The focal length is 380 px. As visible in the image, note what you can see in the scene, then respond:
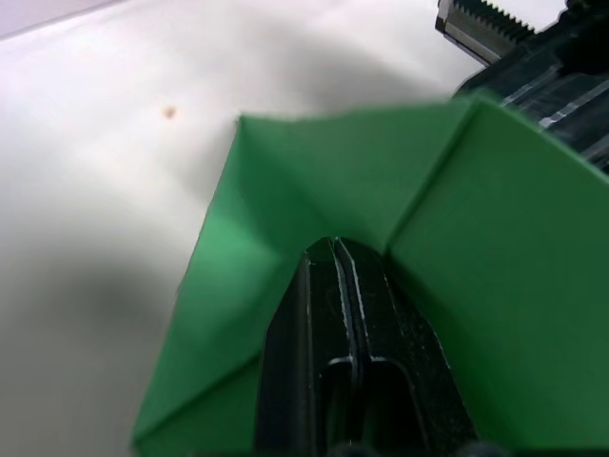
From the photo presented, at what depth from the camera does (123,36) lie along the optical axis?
15.8 centimetres

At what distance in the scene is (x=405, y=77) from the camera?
18.8 centimetres

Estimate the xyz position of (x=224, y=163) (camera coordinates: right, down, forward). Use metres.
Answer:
(-0.026, -0.021, 0.123)

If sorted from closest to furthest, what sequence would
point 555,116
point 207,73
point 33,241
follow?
point 555,116 → point 33,241 → point 207,73

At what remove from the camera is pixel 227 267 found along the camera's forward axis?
9.9 centimetres

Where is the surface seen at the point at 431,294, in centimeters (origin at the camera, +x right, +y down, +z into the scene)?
(2.4, 1.2, 7.0)

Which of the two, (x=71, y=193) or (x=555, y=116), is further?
(x=71, y=193)

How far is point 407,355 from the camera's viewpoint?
0.192 feet

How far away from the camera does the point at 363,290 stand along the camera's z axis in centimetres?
6.7

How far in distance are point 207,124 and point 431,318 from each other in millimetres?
104

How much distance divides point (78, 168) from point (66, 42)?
7.0 cm

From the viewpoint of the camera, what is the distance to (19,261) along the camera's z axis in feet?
0.310

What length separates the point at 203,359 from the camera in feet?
0.270

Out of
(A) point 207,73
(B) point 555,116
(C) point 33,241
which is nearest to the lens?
(B) point 555,116

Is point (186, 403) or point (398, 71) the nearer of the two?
point (186, 403)

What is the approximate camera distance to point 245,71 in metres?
0.159

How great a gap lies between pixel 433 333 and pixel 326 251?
0.027 metres

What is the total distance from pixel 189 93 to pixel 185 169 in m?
0.041

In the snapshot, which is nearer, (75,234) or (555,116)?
(555,116)

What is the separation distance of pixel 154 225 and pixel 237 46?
0.341 ft

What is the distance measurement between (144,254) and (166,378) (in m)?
0.035

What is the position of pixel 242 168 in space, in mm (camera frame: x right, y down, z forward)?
(-20, -19, 120)

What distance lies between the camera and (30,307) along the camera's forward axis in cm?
8.8
